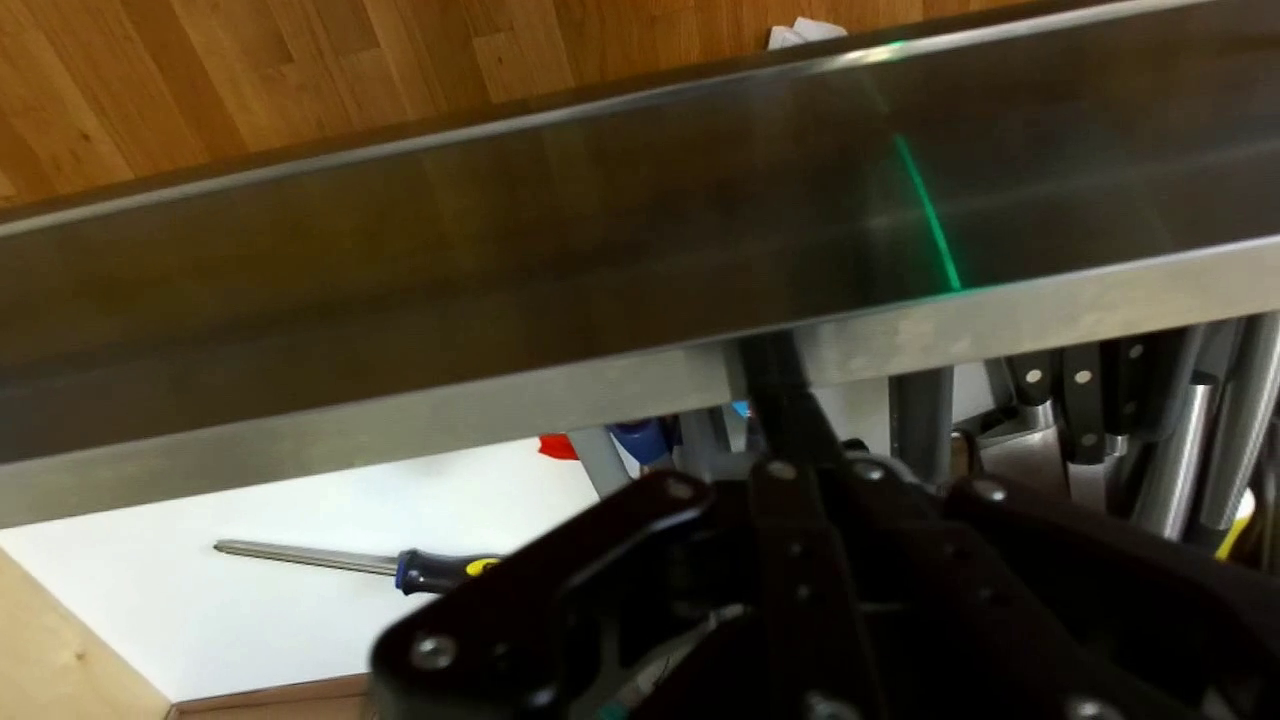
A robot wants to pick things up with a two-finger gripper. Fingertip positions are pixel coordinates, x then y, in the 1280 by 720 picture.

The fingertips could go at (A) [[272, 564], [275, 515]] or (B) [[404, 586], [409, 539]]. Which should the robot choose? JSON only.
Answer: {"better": "B", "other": "misses"}

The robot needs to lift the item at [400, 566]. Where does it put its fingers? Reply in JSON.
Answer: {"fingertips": [[343, 587], [351, 527]]}

